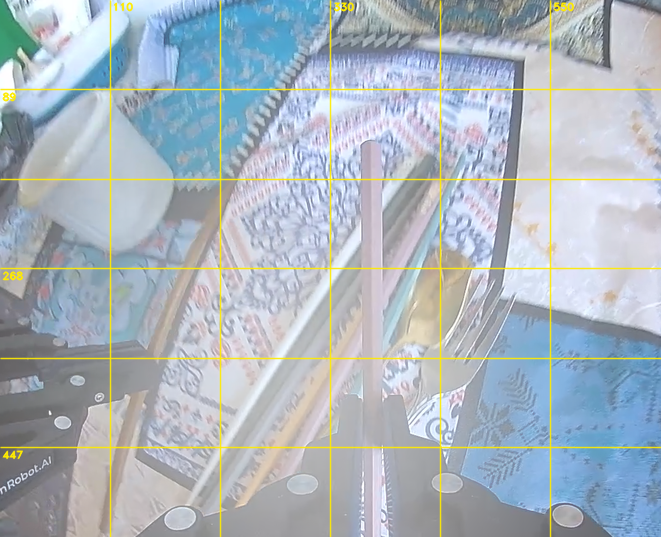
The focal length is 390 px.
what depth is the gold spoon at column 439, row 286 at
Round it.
7 in
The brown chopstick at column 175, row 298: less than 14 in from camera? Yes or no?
yes
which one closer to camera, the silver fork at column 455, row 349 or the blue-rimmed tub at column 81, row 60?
the silver fork
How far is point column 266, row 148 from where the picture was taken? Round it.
10 in
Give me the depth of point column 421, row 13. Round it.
12 in
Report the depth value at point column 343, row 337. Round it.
7 in
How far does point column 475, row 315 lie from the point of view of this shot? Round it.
7 in
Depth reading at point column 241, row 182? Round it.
10 in
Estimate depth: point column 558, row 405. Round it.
6 in
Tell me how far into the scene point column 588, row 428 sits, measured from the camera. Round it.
5 in
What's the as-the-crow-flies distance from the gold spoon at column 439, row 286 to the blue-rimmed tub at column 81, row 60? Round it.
18 in
